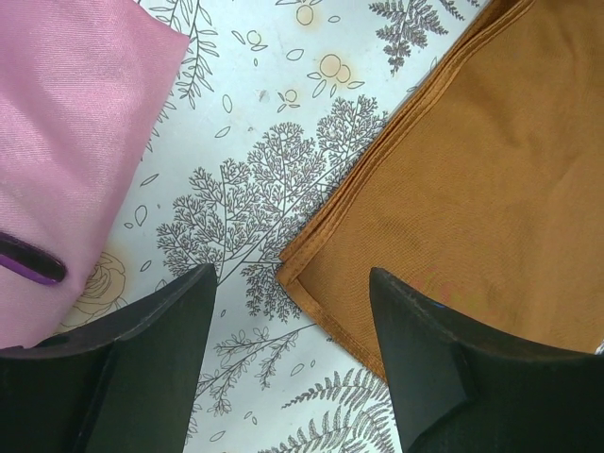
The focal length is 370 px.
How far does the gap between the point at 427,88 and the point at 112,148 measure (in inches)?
6.03

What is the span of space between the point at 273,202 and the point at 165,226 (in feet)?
0.16

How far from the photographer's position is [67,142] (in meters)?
0.13

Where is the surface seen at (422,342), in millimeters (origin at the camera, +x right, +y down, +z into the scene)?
(31, 27, 89)

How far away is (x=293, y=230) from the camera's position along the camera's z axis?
0.18 metres

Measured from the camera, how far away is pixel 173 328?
3.96 inches

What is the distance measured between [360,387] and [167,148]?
0.17m

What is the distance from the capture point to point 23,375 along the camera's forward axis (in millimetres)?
46

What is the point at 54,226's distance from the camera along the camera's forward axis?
5.43 inches

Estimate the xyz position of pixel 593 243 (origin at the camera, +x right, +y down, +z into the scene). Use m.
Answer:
(0.212, 0.009, 0.259)

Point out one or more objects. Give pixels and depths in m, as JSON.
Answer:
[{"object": "napkin", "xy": [491, 160], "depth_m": 0.213}]

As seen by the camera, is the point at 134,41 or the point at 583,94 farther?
the point at 583,94

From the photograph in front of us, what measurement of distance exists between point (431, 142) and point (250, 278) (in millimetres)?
119

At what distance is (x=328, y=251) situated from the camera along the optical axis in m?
0.19

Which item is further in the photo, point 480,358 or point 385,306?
point 385,306

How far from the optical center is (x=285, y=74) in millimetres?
165

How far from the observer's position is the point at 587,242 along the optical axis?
0.26 m

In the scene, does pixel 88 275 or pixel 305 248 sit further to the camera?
pixel 305 248
